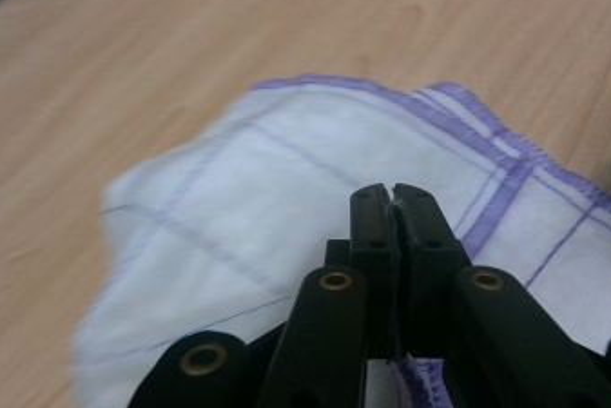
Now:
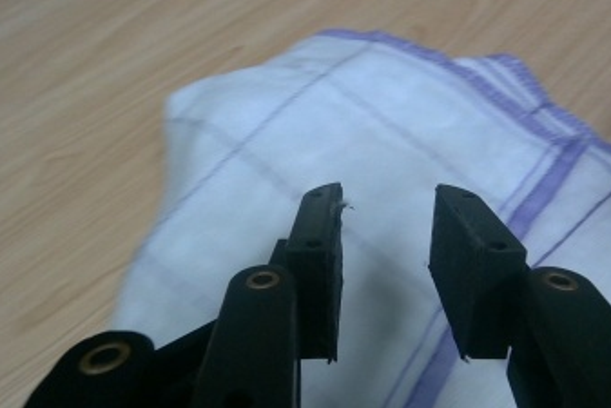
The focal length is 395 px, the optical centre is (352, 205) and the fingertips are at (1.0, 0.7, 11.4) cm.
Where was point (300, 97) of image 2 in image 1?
[224, 149]
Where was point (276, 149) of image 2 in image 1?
[202, 211]
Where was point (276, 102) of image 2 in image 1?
[197, 159]
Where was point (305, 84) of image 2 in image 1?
[229, 135]
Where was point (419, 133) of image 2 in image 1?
[355, 171]
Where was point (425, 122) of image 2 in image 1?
[360, 158]
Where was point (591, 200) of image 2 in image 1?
[551, 241]
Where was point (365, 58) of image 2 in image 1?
[295, 100]
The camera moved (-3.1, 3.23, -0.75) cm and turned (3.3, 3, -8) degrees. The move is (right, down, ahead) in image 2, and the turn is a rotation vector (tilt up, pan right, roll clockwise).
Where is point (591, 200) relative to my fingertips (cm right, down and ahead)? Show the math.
Same point in image 1: (551, 241)
Lens distortion: small
Without the rotation = (551, 241) rotated by (-3.3, -3, 8) degrees = (519, 288)
Disparity in y = 288 − 200 = 88 px
Pixels from centre = 288 − 205 = 83 px
Depth = (focal length × move down − pixels from centre × move ahead) / disparity = (395 × 3.23 − 83 × (-0.75)) / 88 = (1275.85 − (-62.25)) / 88 = 1338.1 / 88 = 15.2 cm
Right of the camera = (x − centre x) × depth / focal length = (591 − 352) × 15.2 / 395 = 9.2 cm
Down from the camera = (y − centre y) × depth / focal length = (200 − 205) × 15.2 / 395 = -0.2 cm
Offset = (right, down, depth) − fingertips = (9.2, -0.2, 15.2) − (1.0, 0.7, 11.4) = (8.2, -0.9, 3.8) cm
Between the fingers? no
